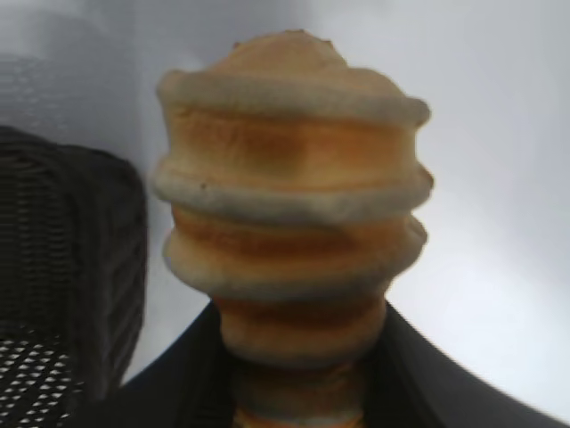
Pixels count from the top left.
What's the distance from my viewpoint to the spot at pixel (x=484, y=254) in inches?
About 9.8 inches.
Guess how far the spot at pixel (x=418, y=72) is from the lens. (Unit: inches)
About 9.1 inches.
Tell me the distance from the viewpoint to the spot at pixel (x=548, y=218). (Unit: inches)
About 9.5 inches.
How far into the scene is the spot at pixel (x=518, y=210), counting from the camera in inches?
About 9.5 inches.
The spot at pixel (x=476, y=264) — depth in inches?
About 9.8 inches.
Let me know the depth of the spot at pixel (x=472, y=346). (Unit: inches)
About 10.1 inches.
the depth at the spot at pixel (x=423, y=267) in inches?
About 10.0 inches.
dist the spot at pixel (x=518, y=210) to the spot at pixel (x=484, y=254) in inches?
About 1.1 inches.
